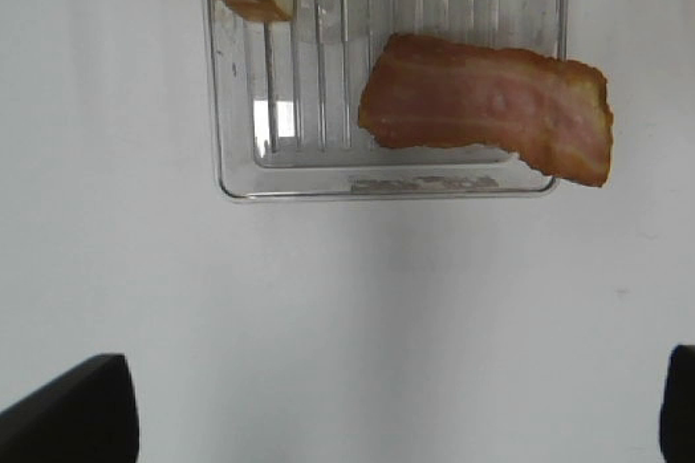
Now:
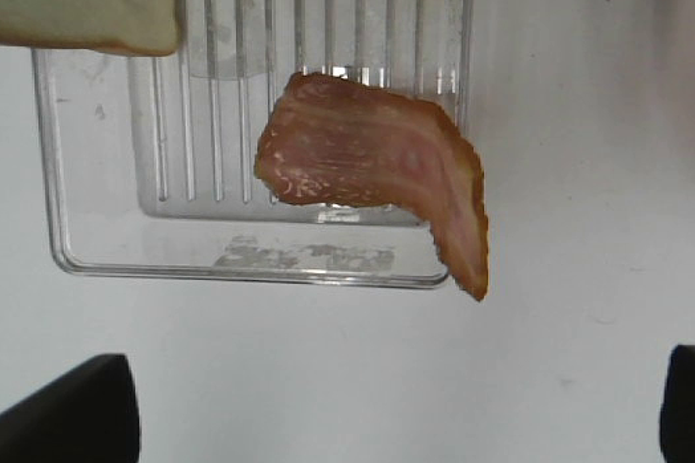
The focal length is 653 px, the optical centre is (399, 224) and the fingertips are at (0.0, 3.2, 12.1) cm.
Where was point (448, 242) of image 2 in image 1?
[557, 153]
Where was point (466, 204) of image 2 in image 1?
[585, 111]
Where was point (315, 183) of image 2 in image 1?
[412, 128]
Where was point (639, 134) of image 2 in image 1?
[673, 76]
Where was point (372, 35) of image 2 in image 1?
[455, 1]
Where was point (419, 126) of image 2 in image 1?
[507, 70]
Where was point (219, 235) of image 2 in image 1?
[332, 175]
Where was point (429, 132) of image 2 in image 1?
[517, 73]
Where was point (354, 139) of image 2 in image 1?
[446, 88]
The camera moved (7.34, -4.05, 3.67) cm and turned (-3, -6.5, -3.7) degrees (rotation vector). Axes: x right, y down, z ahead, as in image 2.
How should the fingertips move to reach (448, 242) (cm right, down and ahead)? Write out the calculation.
In image 1: (557, 153)
Lens distortion: small
Without the rotation = (557, 153) rotated by (3, 6.5, 3.7) degrees = (645, 128)
Shift in x = 645 - 448 = 197 px
Pixels from centre = 645 - 399 = 246 px
Depth = (focal length * move right - pixels from centre * move ahead) / shift = (653 * 7.34 - 246 * 3.67) / 197 = (4793.02 - 902.82) / 197 = 3890.2 / 197 = 19.7 cm
Right of the camera = (x - centre x) * depth / focal length = (448 - 399) * 19.7 / 653 = 1.5 cm
Down from the camera = (y - centre y) * depth / focal length = (242 - 224) * 19.7 / 653 = 0.5 cm
From the fingertips = (right, down, depth) - fingertips = (1.5, 0.5, 19.7) - (0.0, 3.2, 12.1) = (1.5, -2.7, 7.6) cm
Would the fingertips close on that exact spot? no
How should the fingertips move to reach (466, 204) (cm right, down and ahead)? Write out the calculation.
In image 1: (585, 111)
Lens distortion: small
Without the rotation = (585, 111) rotated by (3, 6.5, 3.7) degrees = (679, 85)
Shift in x = 679 - 466 = 213 px
Pixels from centre = 679 - 399 = 280 px
Depth = (focal length * move right - pixels from centre * move ahead) / shift = (653 * 7.34 - 280 * 3.67) / 213 = (4793.02 - 1027.6) / 213 = 3765.42 / 213 = 17.7 cm
Right of the camera = (x - centre x) * depth / focal length = (466 - 399) * 17.7 / 653 = 1.8 cm
Down from the camera = (y - centre y) * depth / focal length = (204 - 224) * 17.7 / 653 = -0.5 cm
From the fingertips = (right, down, depth) - fingertips = (1.8, -0.5, 17.7) - (0.0, 3.2, 12.1) = (1.8, -3.7, 5.6) cm
Would the fingertips close on that exact spot? no
